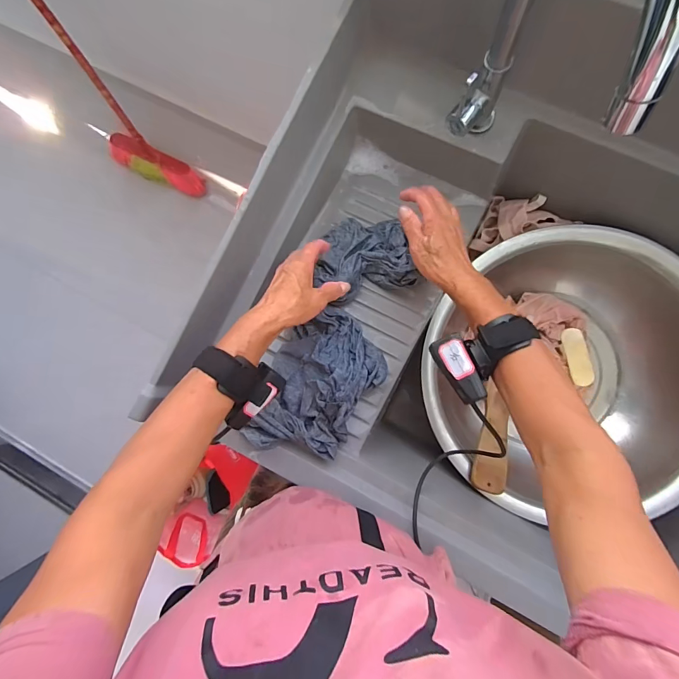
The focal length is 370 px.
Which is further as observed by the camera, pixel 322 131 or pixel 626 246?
pixel 626 246

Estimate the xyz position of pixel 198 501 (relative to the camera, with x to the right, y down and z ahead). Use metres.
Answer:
(-0.427, 0.488, 1.122)

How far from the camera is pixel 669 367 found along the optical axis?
1.872ft

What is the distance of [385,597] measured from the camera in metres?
0.25

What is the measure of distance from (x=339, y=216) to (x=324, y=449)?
0.32 metres

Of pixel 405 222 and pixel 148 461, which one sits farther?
pixel 405 222

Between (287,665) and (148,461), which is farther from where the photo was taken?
(148,461)

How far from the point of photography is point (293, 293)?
366 mm

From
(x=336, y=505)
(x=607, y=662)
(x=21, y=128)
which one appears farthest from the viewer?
(x=21, y=128)

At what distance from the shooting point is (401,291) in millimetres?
507

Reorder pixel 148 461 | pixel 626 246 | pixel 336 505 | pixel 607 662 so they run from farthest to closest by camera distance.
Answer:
pixel 626 246, pixel 336 505, pixel 148 461, pixel 607 662

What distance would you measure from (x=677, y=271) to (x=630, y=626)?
539 mm

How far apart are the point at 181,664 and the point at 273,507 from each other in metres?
0.21

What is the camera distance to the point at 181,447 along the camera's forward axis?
29.8cm

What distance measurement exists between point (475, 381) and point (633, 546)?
0.17 m

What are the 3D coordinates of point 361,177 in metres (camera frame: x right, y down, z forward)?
(0.032, -0.239, 0.549)

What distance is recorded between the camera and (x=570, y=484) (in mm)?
271

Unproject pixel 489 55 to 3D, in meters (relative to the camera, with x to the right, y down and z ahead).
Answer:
(0.150, -0.284, 0.371)

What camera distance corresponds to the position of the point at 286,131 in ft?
1.42

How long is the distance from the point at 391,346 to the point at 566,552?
0.28m

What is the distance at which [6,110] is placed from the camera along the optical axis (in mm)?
1880

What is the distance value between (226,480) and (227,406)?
0.66m

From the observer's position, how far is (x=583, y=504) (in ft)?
0.83
